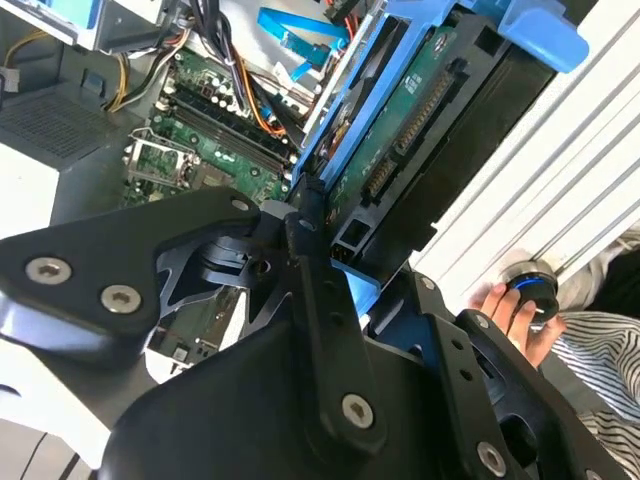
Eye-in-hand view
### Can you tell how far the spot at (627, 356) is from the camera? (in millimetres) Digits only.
640

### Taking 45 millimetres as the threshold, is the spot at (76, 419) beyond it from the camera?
Yes.

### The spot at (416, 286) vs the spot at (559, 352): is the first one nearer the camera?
Yes.

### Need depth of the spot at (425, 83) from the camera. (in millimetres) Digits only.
105

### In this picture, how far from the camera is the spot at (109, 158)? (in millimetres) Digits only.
396

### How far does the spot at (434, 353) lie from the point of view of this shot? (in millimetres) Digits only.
93

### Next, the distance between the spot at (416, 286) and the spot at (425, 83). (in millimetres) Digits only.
59

